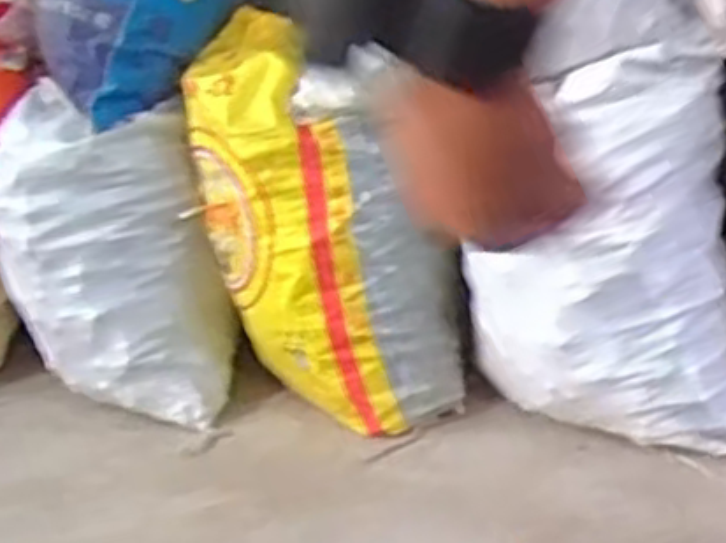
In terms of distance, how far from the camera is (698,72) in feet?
3.85

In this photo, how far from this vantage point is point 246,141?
47.86 inches

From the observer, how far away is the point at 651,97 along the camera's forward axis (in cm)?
114.6

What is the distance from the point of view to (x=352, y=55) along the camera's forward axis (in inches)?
16.36

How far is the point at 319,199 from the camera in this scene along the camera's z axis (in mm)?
1215

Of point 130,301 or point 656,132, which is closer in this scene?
point 656,132

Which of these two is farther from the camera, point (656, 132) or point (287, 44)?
point (287, 44)

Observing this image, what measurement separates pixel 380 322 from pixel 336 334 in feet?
0.17

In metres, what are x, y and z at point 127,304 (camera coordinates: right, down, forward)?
(-0.267, 0.038, 1.287)

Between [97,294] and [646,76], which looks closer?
[646,76]

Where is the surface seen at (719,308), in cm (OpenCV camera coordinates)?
(36.7, 3.8, 120.3)

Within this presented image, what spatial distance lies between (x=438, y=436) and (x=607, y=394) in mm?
192

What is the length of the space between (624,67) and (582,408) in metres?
0.35

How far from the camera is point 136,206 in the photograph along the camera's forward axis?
128.6cm

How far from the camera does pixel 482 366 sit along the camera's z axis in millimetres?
1336

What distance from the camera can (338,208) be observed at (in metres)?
1.22

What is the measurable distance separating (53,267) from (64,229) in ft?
0.15

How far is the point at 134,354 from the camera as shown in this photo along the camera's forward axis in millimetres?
1283

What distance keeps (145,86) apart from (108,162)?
9.6 cm

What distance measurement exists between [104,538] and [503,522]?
1.280 ft

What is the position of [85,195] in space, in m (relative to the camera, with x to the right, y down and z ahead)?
(-0.310, -0.084, 1.265)
